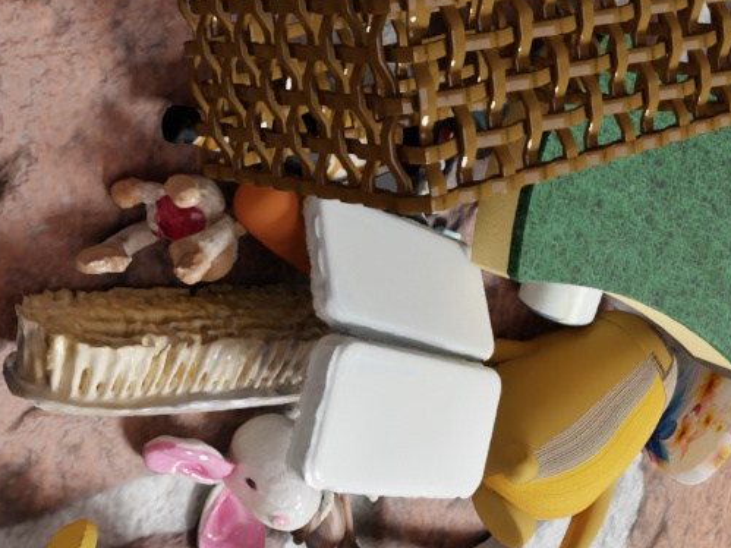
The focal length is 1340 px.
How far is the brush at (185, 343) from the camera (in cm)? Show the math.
Edges: (8, 355), (314, 347)
True span across the line of sight ≈ 19.6 cm
Span in pixels = √((314 - 8)² + (355 - 347)²) = 306 px
Distance from the camera = focal length · true span / span in pixels = 1340 · 19.6 / 306 = 85.8 cm
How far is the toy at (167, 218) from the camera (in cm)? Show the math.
Edges: (76, 257), (237, 257)
True span across the line of sight ≈ 10.0 cm
Span in pixels = 237 - 76 = 161 px
Distance from the camera = focal length · true span / span in pixels = 1340 · 10.0 / 161 = 83.2 cm
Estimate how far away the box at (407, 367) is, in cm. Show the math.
Edges: (390, 213), (390, 497)
True span across the line of sight ≈ 18.6 cm
Span in pixels = 497 - 213 = 284 px
Distance from the camera = focal length · true span / span in pixels = 1340 · 18.6 / 284 = 87.8 cm
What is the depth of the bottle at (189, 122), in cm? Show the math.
Edges: (160, 130), (341, 170)
True span across the line of sight ≈ 11.9 cm
Span in pixels = √((341 - 160)² + (170 - 130)²) = 185 px
Distance from the camera = focal length · true span / span in pixels = 1340 · 11.9 / 185 = 86.2 cm
